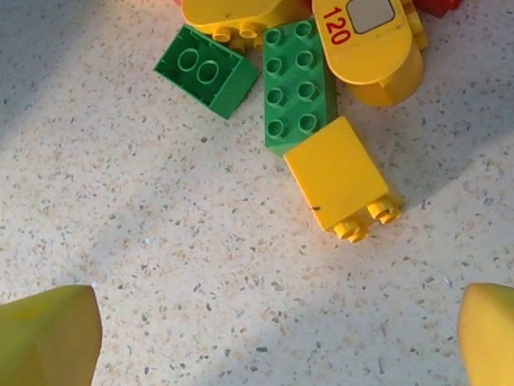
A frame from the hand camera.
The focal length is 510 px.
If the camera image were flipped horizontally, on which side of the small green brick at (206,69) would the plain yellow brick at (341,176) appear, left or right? left
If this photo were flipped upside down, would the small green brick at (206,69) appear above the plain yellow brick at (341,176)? no
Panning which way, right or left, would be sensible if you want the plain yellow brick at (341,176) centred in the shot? right
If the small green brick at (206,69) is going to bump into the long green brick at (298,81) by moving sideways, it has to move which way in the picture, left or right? right
